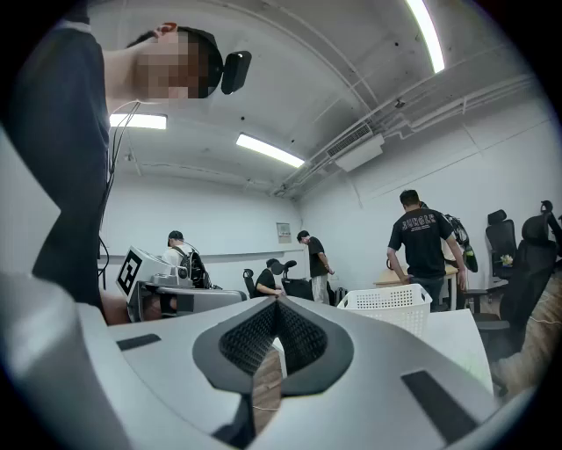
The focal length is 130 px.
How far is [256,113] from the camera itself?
170.7cm

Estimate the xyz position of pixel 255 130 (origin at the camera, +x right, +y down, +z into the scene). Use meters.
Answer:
(-0.420, -1.766, 1.997)

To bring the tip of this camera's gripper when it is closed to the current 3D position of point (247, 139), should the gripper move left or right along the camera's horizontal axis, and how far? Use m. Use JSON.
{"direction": "left", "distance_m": 0.433}

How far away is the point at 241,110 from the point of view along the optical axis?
1.598 meters

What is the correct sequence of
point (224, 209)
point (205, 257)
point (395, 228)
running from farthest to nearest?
1. point (224, 209)
2. point (205, 257)
3. point (395, 228)

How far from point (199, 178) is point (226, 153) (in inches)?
33.57

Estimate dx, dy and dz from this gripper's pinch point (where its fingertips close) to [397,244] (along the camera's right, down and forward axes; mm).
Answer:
(1070, 74, 848)

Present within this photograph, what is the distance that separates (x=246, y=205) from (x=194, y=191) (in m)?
1.205

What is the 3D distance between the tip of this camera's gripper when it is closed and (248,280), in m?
2.179

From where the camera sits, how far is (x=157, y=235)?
6.160ft

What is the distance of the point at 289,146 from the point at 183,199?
2406 millimetres

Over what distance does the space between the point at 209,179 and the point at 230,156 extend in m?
0.737

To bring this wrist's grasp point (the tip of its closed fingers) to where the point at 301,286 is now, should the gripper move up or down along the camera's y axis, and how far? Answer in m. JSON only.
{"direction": "down", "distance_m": 0.500}

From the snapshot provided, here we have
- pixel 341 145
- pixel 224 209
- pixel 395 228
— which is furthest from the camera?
pixel 224 209

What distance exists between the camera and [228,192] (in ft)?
9.552

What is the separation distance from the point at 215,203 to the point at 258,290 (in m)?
1.974

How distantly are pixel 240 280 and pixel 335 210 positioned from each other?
272.3 centimetres

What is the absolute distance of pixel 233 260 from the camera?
2636mm

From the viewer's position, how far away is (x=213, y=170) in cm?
235.0

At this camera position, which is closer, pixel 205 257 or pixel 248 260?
pixel 205 257

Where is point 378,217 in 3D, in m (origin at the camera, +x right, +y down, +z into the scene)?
(1.997, -0.260, 2.277)

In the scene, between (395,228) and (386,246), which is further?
(386,246)

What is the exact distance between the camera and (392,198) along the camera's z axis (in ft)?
6.759

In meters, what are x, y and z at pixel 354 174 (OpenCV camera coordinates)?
(1.730, -1.287, 2.671)

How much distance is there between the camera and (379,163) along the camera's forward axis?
7.206ft

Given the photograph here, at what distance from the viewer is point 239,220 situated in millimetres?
2901

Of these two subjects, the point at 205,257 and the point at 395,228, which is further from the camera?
the point at 205,257
